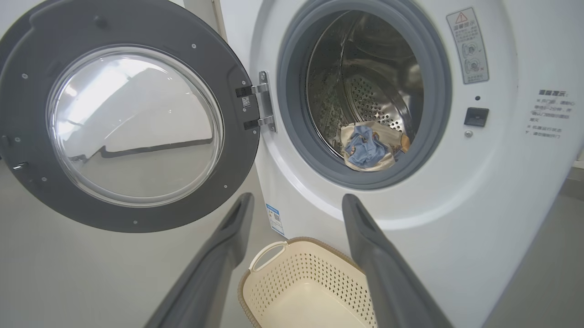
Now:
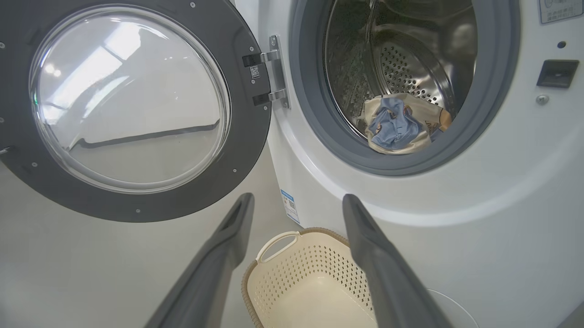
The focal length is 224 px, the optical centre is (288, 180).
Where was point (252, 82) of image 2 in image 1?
[244, 110]
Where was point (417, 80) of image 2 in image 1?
[381, 107]
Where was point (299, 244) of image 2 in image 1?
[287, 253]
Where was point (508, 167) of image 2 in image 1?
[449, 181]
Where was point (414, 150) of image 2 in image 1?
[381, 168]
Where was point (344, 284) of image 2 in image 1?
[328, 287]
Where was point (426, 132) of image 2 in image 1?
[390, 153]
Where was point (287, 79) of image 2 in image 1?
[275, 107]
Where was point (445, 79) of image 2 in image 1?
[404, 107]
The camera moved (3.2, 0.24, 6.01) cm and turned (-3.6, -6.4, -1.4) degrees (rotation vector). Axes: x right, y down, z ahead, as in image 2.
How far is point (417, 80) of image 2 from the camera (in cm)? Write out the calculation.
Match in image 1: (381, 107)
Lens distortion: small
Without the rotation = (381, 107) rotated by (3.6, 6.4, 1.4) degrees = (417, 89)
Disparity in y = 89 − 80 = 9 px, too small to triangulate
Depth ≈ 59.7 cm
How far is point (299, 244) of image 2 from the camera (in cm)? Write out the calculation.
Match in image 1: (287, 253)
Lens distortion: small
Without the rotation = (287, 253) rotated by (3.6, 6.4, 1.4) degrees = (310, 238)
Disparity in x = 310 − 299 = 11 px
Pixels from centre = 310 − 288 = 22 px
Depth = (focal length × move right − pixels from centre × move ahead) ÷ disparity = (224 × 3.2 − 22 × 6.01) ÷ 11 = (716.8 − 132.22) ÷ 11 = 584.58 ÷ 11 = 53.1 cm
